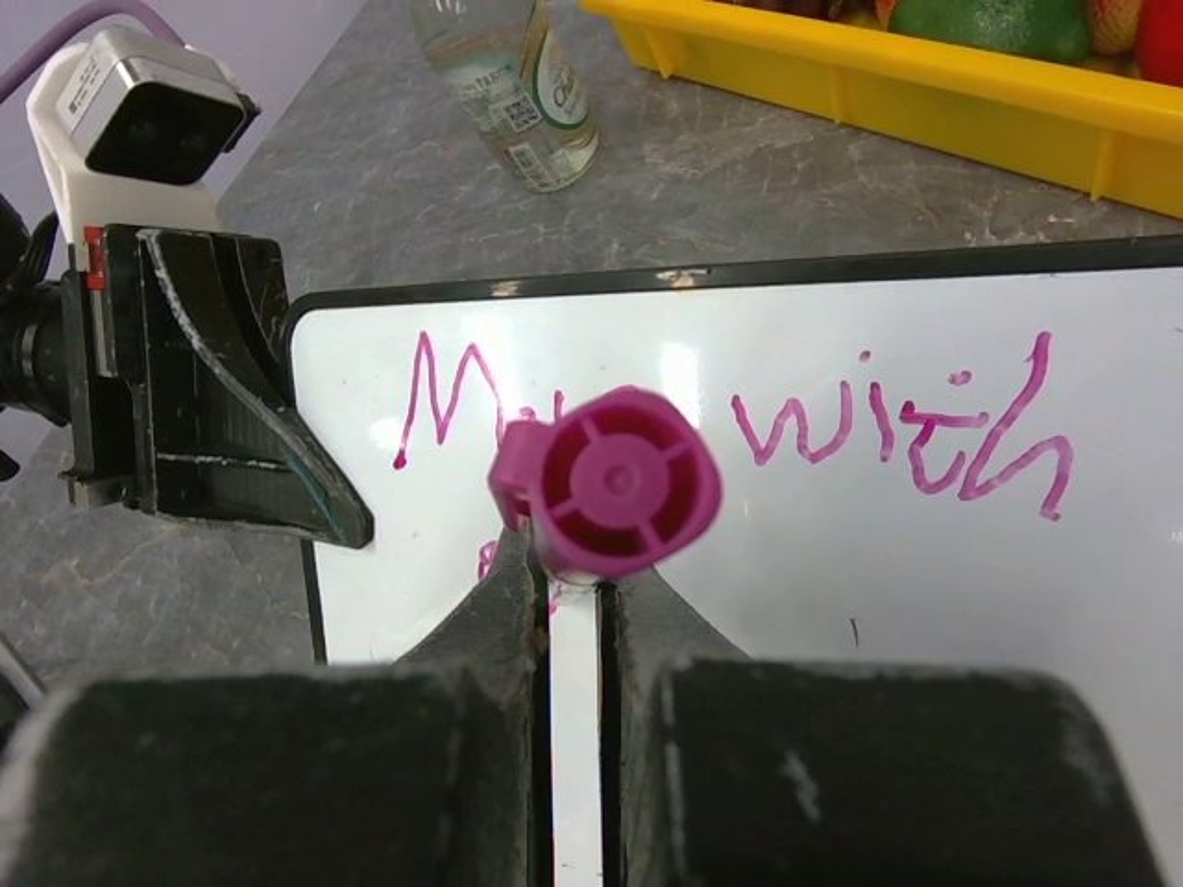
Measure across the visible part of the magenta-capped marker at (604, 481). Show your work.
Physical size ~ 1.7 cm
Edge pixels: (582, 406), (632, 571)
Apparent size = sqrt((632 - 582)**2 + (571 - 406)**2) = 172 px
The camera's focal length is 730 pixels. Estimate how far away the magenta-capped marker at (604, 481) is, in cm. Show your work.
Depth = focal length * physical size / apparent size = 730 * 1.7 / 172 = 7.2 cm
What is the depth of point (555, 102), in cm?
39.4
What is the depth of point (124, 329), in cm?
24.5
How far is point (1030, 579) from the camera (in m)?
0.147
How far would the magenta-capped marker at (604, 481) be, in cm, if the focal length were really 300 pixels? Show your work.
Depth = focal length * physical size / apparent size = 300 * 1.7 / 172 = 3.0 cm
